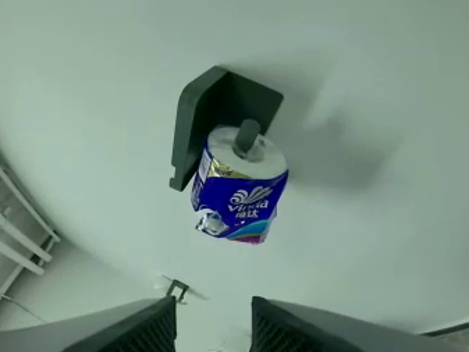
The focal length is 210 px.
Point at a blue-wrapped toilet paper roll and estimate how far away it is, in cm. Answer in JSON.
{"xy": [235, 191], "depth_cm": 21.7}
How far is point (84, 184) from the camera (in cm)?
72.0
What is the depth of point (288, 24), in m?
0.181
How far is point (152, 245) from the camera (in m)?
0.872
